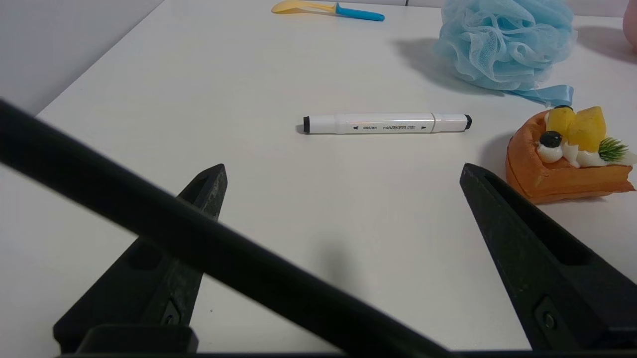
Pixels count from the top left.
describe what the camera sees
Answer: A black gripper is over a white table holding a marker, a light blue mesh bath puff, a fake cake slice with yellow topping, and a yellow utensil with a blue handle.
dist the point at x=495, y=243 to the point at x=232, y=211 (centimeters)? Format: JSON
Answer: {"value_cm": 16.4}
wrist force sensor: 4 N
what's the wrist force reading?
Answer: The wrist force sensor reads 4 N.
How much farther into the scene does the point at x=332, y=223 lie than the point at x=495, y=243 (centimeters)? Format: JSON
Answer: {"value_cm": 11.4}
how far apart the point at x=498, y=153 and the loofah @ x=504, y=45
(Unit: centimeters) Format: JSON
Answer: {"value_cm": 11.1}
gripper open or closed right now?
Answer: It's open.
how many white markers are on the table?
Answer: There is one white marker.
